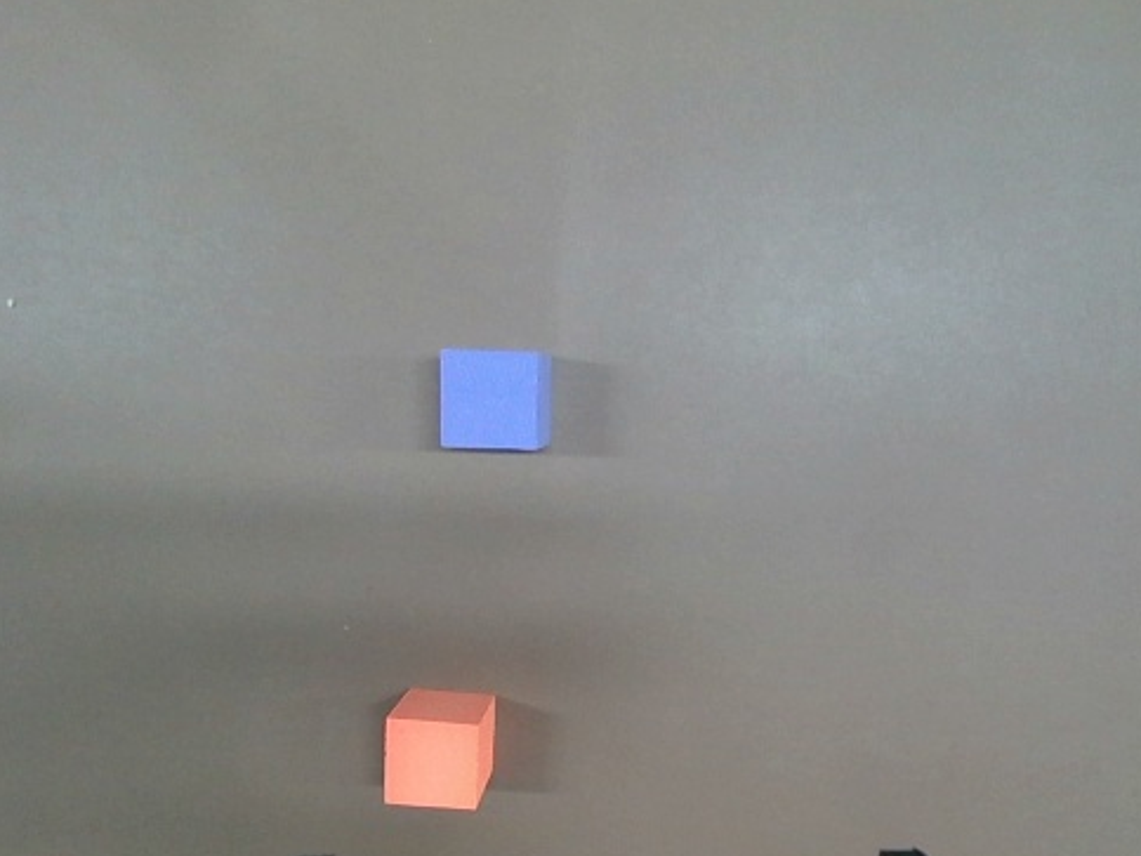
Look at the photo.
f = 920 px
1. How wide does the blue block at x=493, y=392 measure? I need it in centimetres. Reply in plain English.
A gripper closing on the blue block at x=493, y=392 needs an opening of about 6.6cm.
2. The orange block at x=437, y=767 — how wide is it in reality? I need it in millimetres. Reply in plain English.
The orange block at x=437, y=767 measures 71mm across.
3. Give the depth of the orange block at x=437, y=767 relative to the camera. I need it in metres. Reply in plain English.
The camera sees the orange block at x=437, y=767 at a depth of 0.602m.
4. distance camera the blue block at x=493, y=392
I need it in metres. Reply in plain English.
The blue block at x=493, y=392 lies at roughly 0.558m from the camera.
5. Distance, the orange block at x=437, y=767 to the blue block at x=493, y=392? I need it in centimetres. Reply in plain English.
Taking depth into account, the orange block at x=437, y=767 and the blue block at x=493, y=392 are 24.9cm apart.
